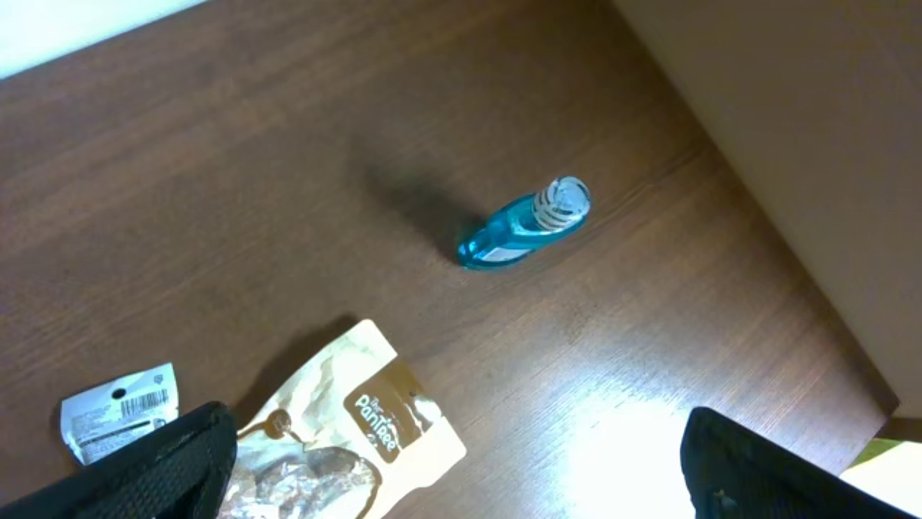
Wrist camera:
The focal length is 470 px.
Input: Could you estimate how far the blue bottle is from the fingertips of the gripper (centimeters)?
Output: 25.0 centimetres.
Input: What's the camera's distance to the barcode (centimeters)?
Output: 37.4 centimetres.
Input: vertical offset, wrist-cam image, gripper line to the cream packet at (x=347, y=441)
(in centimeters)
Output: Down by 22.5 centimetres.
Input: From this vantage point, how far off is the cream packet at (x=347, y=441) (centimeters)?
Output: 38.3 centimetres.
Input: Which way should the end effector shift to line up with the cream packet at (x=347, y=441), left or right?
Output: Left.
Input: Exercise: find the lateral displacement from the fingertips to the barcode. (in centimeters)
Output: Left by 25.0 centimetres.
